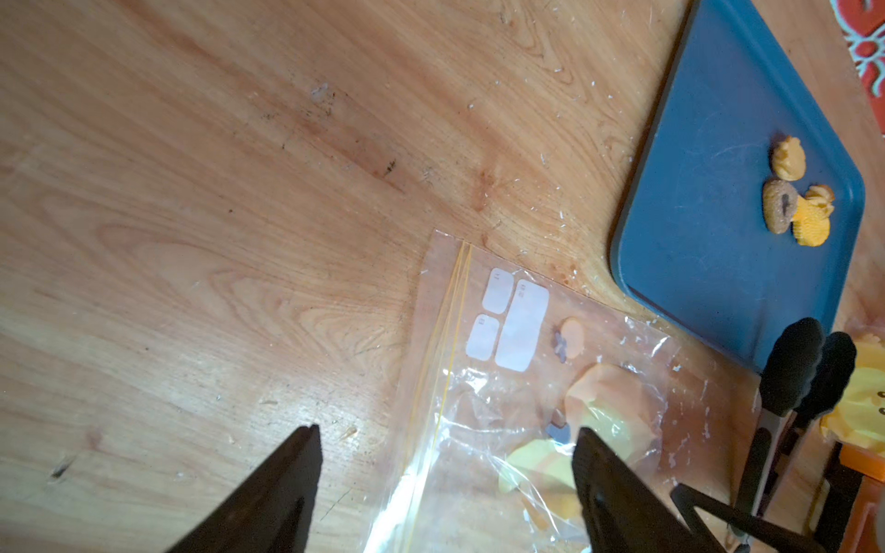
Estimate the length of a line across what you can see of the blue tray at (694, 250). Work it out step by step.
Actual size ≈ 27.1 cm
Opposite edges: (701, 340), (796, 70)
Size in pixels = √((796 - 701)² + (340 - 70)²) = 286 px
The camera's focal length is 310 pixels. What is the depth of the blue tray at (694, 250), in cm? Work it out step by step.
Distance = focal length · actual size / size in pixels = 310 · 27.1 / 286 = 29.4 cm
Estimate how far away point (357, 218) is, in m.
0.169
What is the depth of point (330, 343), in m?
0.167
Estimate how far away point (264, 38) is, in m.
0.147
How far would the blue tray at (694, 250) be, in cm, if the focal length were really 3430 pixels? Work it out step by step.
Distance = focal length · actual size / size in pixels = 3430 · 27.1 / 286 = 325.0 cm
